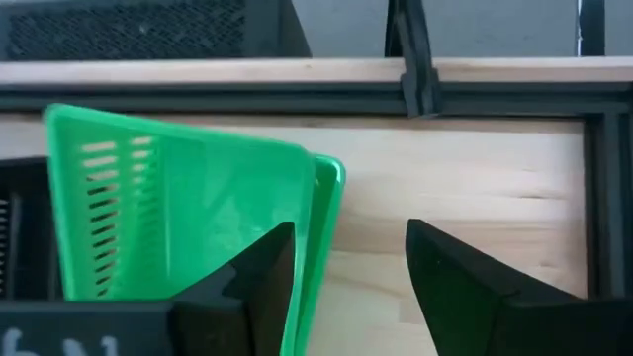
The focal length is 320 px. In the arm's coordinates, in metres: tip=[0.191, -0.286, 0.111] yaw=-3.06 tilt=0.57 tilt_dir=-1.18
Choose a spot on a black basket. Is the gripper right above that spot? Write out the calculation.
Black basket: pixel (30, 265)
Going straight down, the gripper lands at: (367, 235)
Offset right in the image ≈ -0.277 m
Offset up in the image ≈ -0.026 m
Image right, in the arm's axes = (cos(yaw), sin(yaw)) = (cos(-3.06), sin(-3.06)) = (-0.997, -0.082)
Image up, in the arm's axes = (-sin(yaw), cos(yaw)) = (0.082, -0.997)
Move = offset right × image right + offset up × image up = -0.277 × (-0.997, -0.082) + (-0.026) × (0.082, -0.997) = (0.274, 0.049) m
Goal = tip + move = (0.191, -0.286) + (0.274, 0.049) = (0.465, -0.237) m
Distance to move = √(0.274² + 0.049²) = 0.278 m
Lined up (within 0.02 m)? 0.278 ≥ 0.02, so no
